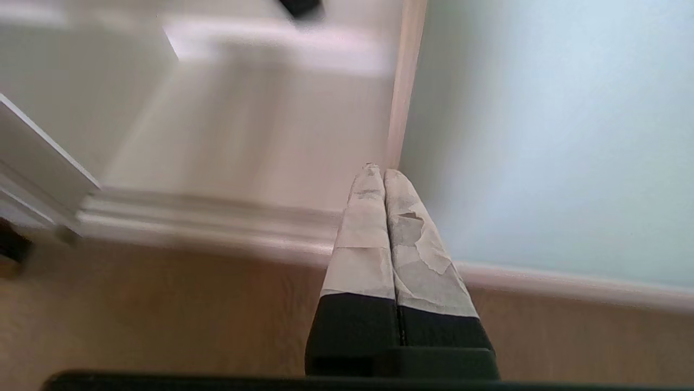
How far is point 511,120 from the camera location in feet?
1.395

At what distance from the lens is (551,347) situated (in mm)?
793

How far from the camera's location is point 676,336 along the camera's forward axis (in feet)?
2.624

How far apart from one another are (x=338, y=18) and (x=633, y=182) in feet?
1.595

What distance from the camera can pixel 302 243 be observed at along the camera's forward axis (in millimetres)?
835

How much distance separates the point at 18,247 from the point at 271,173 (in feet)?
2.269

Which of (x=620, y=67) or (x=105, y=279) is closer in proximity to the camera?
(x=620, y=67)

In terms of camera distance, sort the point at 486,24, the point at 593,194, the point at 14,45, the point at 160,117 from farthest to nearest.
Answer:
the point at 160,117, the point at 14,45, the point at 593,194, the point at 486,24

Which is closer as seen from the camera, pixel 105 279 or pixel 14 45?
pixel 14 45

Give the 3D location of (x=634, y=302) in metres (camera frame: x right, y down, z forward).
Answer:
(0.705, 0.261, 0.835)

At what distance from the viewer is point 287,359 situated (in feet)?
2.345

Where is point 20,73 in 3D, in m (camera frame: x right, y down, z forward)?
(-0.644, -0.242, 0.673)

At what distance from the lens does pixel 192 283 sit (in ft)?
2.863

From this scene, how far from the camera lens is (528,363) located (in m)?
0.770

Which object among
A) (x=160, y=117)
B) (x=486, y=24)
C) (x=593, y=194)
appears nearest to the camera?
(x=486, y=24)

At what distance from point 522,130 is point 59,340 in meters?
1.024

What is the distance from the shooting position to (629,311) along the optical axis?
843 mm

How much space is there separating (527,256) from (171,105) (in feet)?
3.518

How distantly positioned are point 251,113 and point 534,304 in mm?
945

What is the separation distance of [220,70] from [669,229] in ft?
4.053

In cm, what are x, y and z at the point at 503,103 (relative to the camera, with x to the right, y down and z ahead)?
(18.4, -11.0, 40.5)

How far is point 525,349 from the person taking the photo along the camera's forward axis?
79.8 cm

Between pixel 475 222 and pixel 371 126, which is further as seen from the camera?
pixel 371 126
